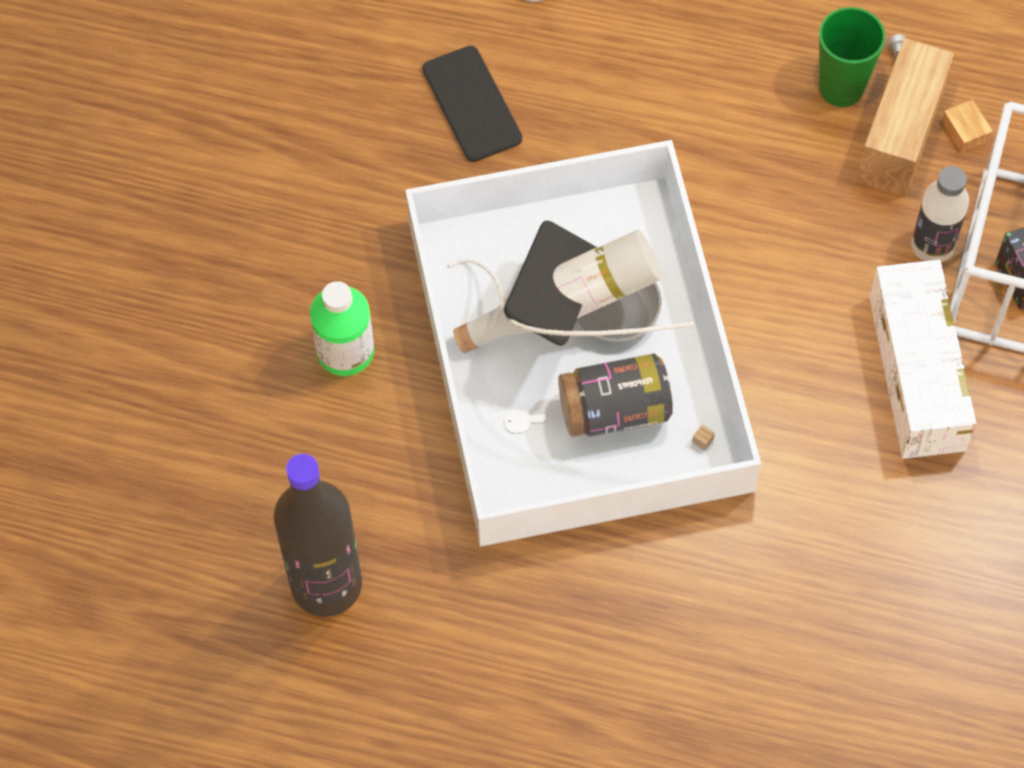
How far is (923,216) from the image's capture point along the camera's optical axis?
9.026ft

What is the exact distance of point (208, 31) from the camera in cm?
295.7

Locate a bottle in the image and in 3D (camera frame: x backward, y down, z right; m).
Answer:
(941,216), at (-2.724, -0.181, 0.463)

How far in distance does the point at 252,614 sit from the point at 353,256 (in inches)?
17.15

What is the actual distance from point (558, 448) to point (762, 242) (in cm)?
34.2

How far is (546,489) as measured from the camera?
2699 millimetres

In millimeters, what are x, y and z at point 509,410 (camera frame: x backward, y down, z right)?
(-2739, 29, -3)

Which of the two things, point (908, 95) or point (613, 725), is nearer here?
point (613, 725)

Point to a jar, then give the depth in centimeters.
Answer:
(616, 396), 266.7 centimeters

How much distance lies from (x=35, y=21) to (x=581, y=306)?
76.8cm

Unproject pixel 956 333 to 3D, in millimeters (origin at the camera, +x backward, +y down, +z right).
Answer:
(-2769, -55, 487)

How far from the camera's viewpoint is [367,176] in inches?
113.02

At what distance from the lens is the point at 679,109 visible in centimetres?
290.5

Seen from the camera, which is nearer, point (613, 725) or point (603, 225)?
point (613, 725)

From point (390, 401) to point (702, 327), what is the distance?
1.158 ft

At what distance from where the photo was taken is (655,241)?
9.277 feet

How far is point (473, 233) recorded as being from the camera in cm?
283.4

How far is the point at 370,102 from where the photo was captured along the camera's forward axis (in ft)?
9.56
